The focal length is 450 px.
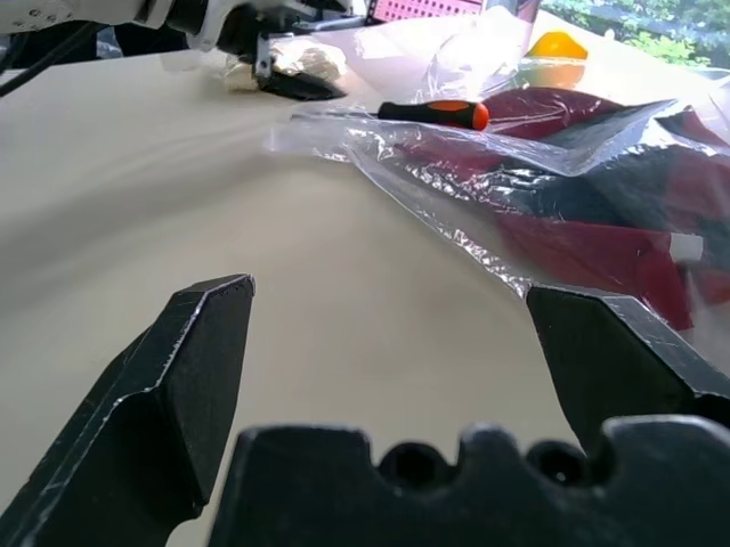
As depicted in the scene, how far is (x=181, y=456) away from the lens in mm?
63

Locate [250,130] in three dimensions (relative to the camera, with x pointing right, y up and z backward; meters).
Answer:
(-0.098, 0.131, -0.412)

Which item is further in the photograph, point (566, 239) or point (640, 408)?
point (566, 239)

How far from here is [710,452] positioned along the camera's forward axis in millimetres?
48

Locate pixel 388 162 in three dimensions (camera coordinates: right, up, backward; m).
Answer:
(0.023, 0.086, -0.348)

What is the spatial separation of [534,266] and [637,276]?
5.4cm

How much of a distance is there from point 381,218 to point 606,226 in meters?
0.137

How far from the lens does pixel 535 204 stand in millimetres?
271

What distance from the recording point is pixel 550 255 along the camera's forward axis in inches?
10.41

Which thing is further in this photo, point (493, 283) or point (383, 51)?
point (383, 51)

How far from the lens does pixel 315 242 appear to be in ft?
0.975

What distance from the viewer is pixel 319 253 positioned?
0.288 metres

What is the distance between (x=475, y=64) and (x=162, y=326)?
448 millimetres

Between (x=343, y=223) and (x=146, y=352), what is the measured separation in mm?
250

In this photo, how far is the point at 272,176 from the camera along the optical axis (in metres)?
0.356

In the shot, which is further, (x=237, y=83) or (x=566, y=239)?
(x=237, y=83)

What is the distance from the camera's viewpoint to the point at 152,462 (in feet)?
0.201

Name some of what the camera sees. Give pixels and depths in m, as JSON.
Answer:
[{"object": "cap", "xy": [592, 246], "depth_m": 0.248}]
